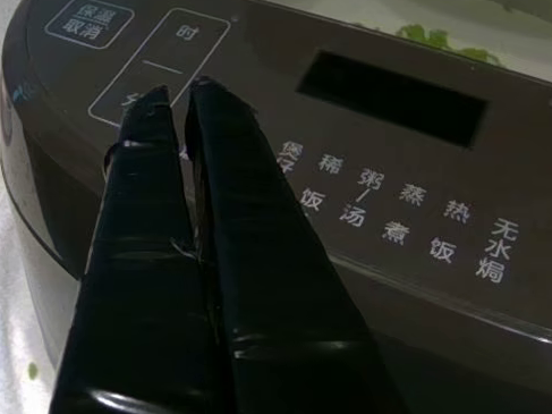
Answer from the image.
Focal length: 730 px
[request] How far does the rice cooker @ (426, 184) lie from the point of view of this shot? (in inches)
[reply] Looks like 6.5 in.
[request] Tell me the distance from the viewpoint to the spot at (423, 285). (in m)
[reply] It's 0.151 m away.
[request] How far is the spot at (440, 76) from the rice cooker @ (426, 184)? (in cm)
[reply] Around 3.5 cm, point to point.
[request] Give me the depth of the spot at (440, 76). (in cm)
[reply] Roughly 18.7 cm from the viewpoint.
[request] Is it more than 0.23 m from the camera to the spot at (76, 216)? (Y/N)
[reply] N
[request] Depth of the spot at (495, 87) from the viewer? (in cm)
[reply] 18.7 cm, roughly.
